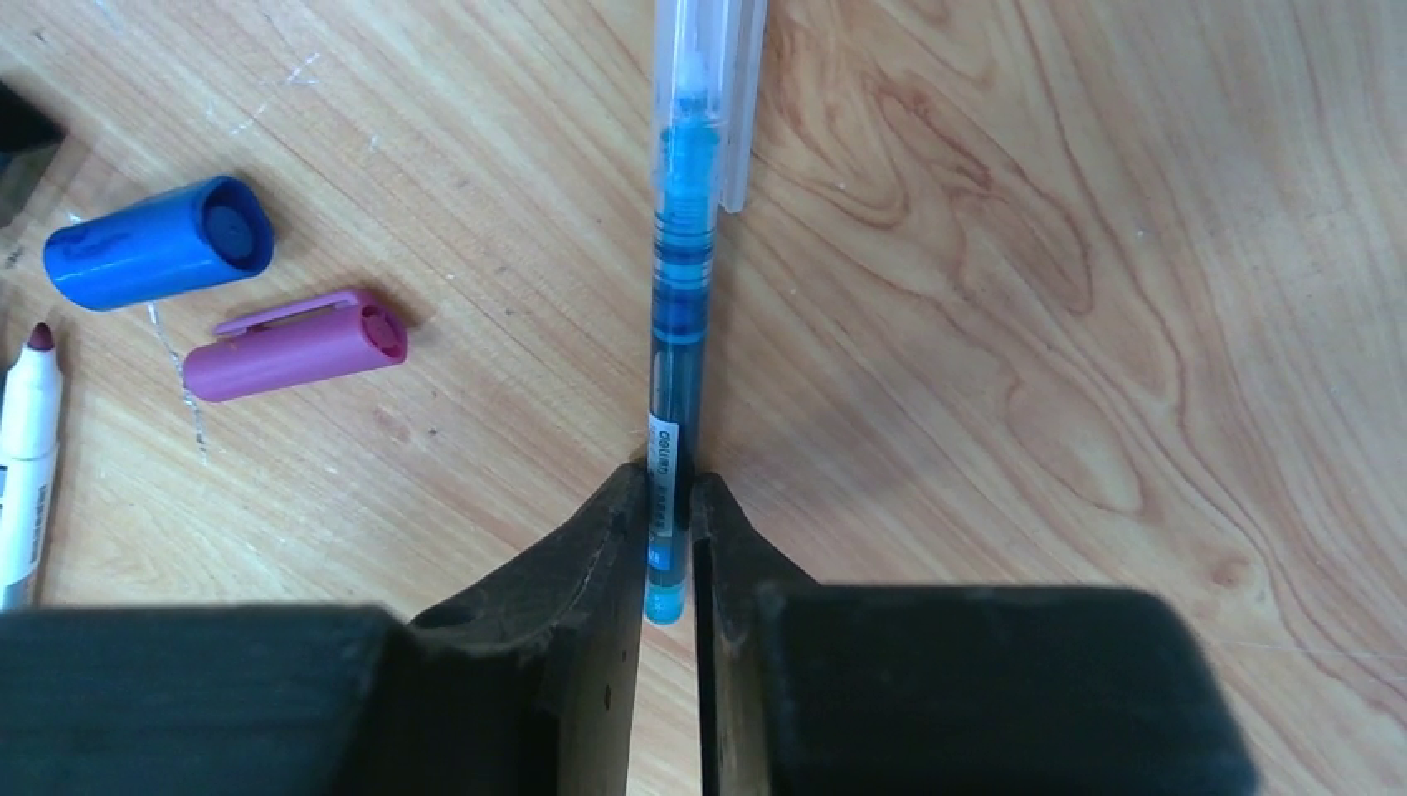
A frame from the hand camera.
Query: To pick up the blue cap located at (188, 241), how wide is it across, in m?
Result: Approx. 0.015 m
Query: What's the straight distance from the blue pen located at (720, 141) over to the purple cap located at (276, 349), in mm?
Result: Approx. 86 mm
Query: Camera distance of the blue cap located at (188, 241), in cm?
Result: Approx. 10.9 cm
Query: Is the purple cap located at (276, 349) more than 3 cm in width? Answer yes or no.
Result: No
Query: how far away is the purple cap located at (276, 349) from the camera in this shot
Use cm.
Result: Approx. 12.6 cm
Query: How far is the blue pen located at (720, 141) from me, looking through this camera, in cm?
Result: Approx. 10.6 cm
